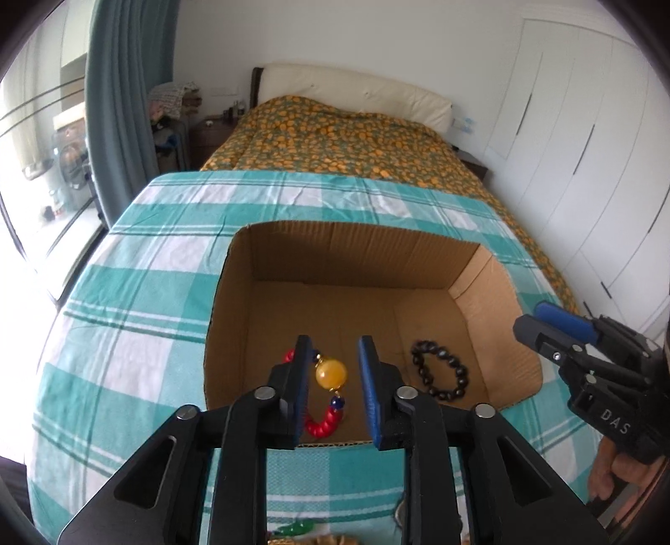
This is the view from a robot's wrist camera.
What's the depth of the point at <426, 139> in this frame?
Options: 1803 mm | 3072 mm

1803 mm

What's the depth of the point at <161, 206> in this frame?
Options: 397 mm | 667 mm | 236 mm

397 mm

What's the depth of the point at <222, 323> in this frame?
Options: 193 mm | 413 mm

193 mm

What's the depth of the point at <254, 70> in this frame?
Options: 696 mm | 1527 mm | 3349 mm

1527 mm

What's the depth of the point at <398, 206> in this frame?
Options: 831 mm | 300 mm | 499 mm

499 mm

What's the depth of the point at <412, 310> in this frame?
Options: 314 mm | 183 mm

314 mm

